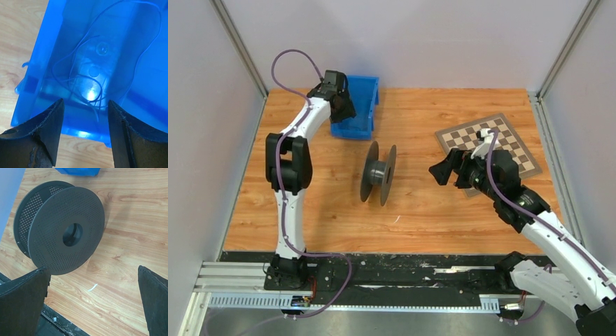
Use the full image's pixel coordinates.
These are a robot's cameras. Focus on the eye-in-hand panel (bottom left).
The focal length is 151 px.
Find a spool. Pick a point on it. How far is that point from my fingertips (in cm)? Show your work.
Where the fingertips would meet: pixel (92, 269), depth ≈ 14.9 cm
Spool: pixel (63, 230), depth ≈ 30.6 cm
Ahead = object depth − fingertip depth = 30.6 − 14.9 = 15.7 cm
Right of the fingertips ≈ -6.5 cm
Down from the fingertips ≈ -5.9 cm
Straight-line distance = √(ahead² + right² + down²) = √(15.7² + (-6.5)² + (-5.9)²) = 18.0 cm
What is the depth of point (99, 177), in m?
0.457
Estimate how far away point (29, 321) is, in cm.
10.5
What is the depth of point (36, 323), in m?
0.116
